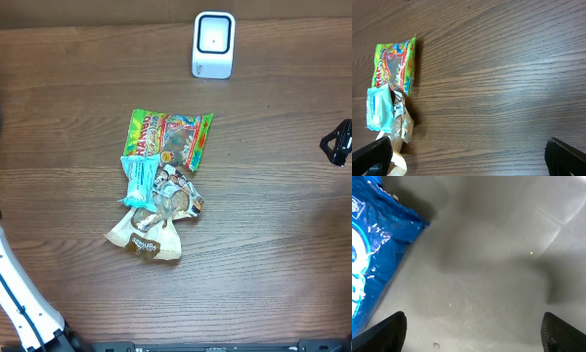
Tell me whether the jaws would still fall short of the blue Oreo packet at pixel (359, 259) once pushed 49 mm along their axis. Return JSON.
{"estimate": false}
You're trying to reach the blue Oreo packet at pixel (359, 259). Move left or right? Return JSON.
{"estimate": "left"}
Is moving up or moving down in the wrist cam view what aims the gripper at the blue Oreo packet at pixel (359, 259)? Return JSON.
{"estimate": "up"}
